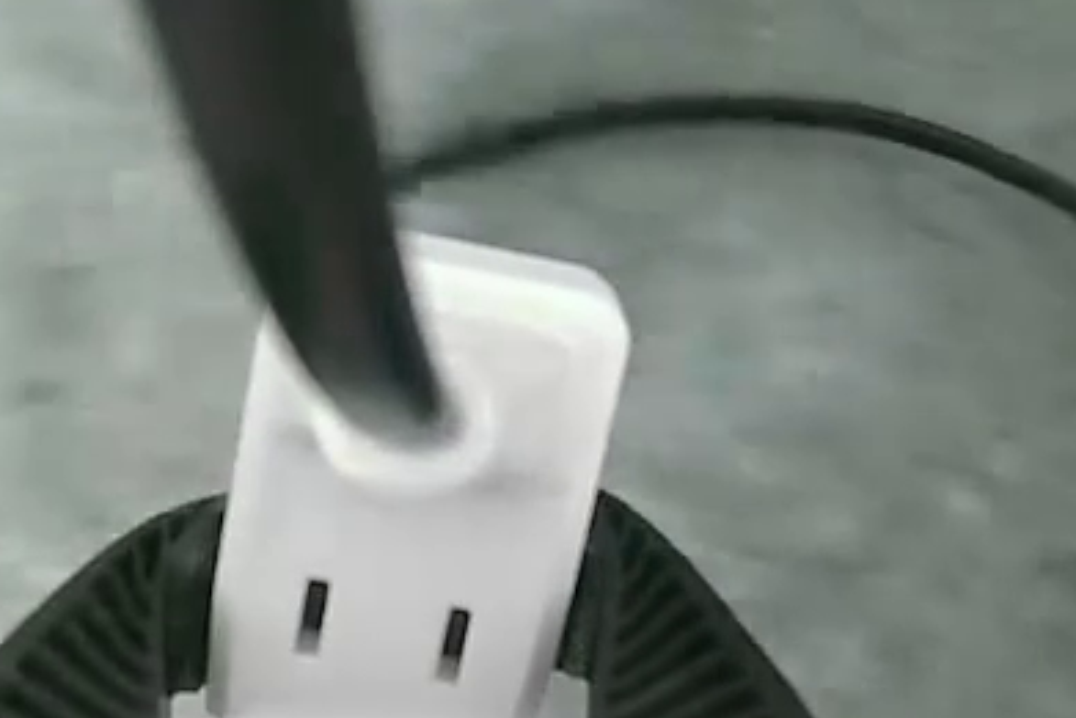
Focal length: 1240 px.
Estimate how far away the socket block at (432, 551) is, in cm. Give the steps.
Physical size ≈ 3.3 cm
Edges: (226, 507), (573, 581)
Size in the image = √((573 − 226)² + (581 − 507)²) = 355 px
Depth = focal length × physical size ÷ size in the image = 1240 × 3.3 ÷ 355 = 11.5 cm
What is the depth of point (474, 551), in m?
0.115
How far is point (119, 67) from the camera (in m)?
0.172
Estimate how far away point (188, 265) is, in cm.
17.7
